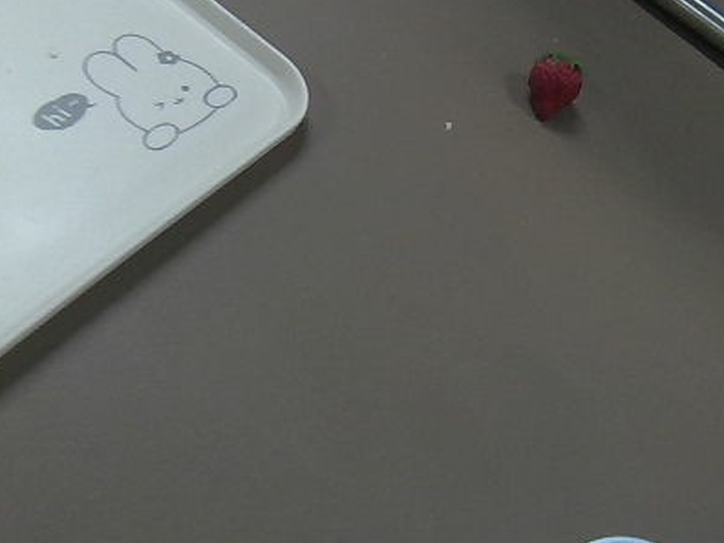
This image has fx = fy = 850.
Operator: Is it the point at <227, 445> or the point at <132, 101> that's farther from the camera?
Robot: The point at <132, 101>.
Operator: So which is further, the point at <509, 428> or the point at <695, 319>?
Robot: The point at <695, 319>.
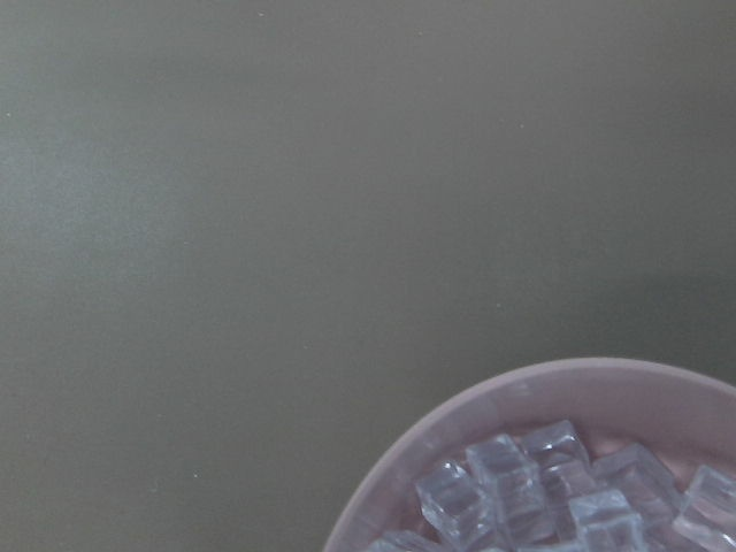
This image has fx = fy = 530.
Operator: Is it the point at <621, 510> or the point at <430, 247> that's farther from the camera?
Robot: The point at <430, 247>.
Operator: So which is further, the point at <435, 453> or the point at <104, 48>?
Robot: The point at <104, 48>.
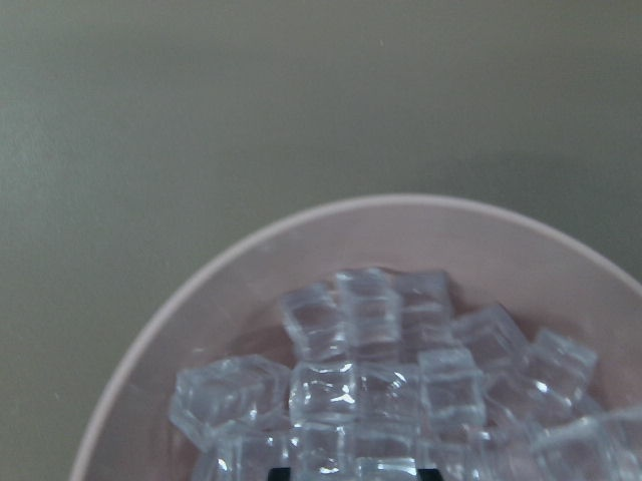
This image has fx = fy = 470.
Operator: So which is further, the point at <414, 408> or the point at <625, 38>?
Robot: The point at <625, 38>.
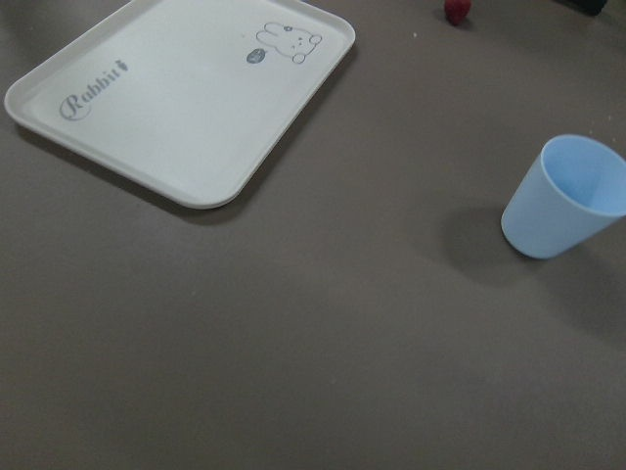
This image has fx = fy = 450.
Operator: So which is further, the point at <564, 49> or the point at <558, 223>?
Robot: The point at <564, 49>.
